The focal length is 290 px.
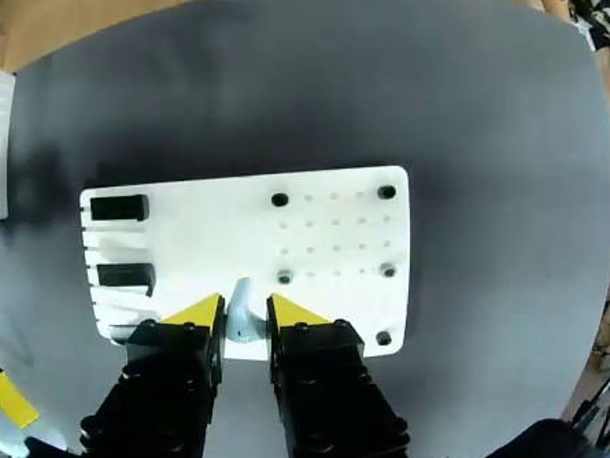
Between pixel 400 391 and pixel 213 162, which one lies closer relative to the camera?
pixel 213 162

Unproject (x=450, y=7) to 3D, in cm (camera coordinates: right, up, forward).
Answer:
(15.8, 20.7, 19.8)

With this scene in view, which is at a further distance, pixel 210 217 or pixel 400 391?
pixel 400 391

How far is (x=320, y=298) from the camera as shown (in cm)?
22.8

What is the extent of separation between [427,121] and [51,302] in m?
0.447

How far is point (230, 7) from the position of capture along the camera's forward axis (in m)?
0.205

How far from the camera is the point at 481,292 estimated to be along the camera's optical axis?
0.232 metres

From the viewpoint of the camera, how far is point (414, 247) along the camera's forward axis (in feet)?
0.745

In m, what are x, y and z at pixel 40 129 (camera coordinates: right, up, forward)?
(-0.310, 0.110, 0.222)

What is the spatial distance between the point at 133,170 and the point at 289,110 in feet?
0.491

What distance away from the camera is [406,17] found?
0.202 metres

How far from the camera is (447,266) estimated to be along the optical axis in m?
0.229

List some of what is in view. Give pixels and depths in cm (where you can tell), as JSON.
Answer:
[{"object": "board", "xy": [340, 231], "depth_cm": 22.1}, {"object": "small pale earbud", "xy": [240, 310]}]

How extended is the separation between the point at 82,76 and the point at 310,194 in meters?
0.278

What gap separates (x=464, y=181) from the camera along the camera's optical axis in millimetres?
220

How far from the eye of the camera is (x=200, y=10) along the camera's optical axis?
0.673 feet

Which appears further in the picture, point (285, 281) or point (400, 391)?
point (400, 391)

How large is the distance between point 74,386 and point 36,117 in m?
0.366
